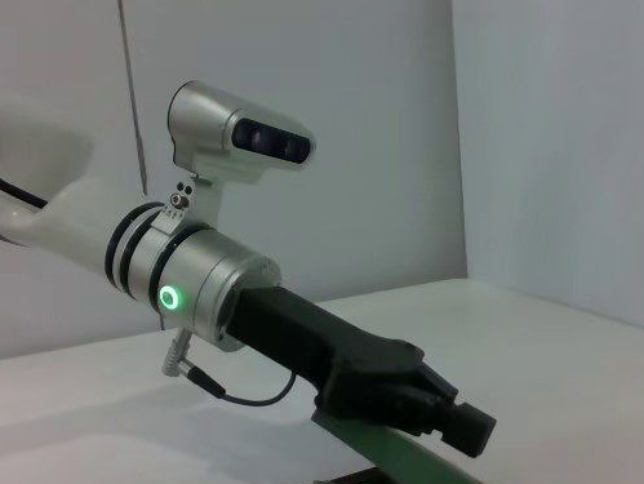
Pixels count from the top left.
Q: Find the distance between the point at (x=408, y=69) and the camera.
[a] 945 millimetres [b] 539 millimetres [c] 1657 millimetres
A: a
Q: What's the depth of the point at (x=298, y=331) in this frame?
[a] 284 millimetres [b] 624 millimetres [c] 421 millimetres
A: c
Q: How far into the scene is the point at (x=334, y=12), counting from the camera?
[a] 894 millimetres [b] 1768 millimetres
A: a
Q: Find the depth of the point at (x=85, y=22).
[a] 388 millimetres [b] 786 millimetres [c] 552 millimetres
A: b
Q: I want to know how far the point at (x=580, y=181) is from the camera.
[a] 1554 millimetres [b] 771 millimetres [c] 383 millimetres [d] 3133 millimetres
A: b
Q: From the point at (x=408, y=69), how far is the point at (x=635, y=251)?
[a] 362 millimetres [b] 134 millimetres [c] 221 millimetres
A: a
